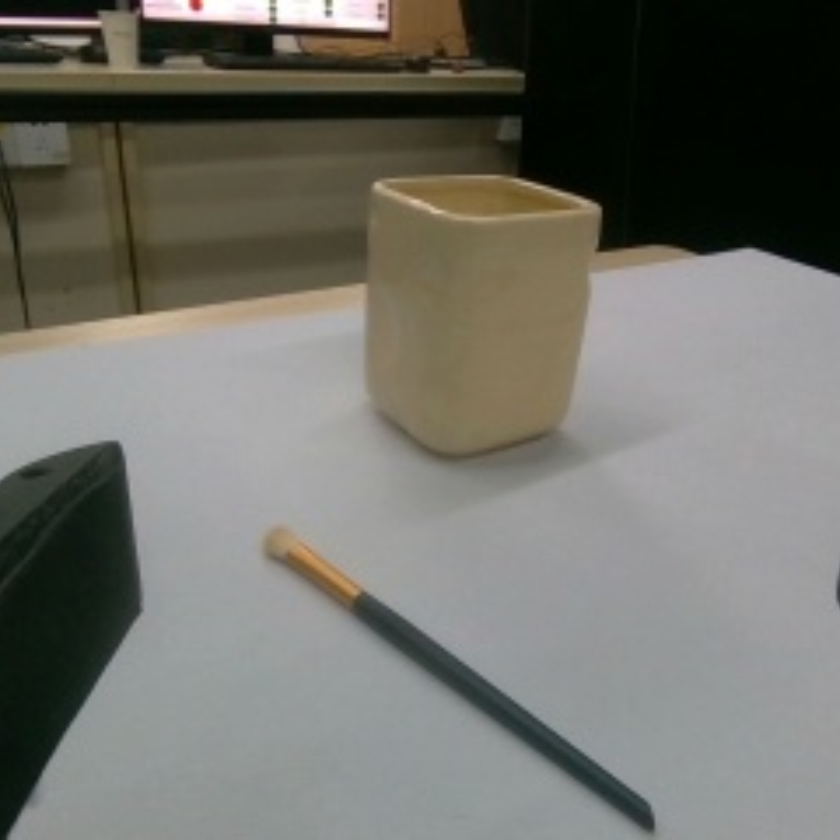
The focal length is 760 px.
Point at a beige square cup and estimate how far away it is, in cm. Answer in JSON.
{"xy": [481, 239], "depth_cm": 29.0}
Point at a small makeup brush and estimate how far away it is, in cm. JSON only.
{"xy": [285, 551], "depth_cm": 27.2}
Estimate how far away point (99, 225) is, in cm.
139.1
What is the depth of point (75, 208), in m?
1.353
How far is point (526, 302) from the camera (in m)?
0.312
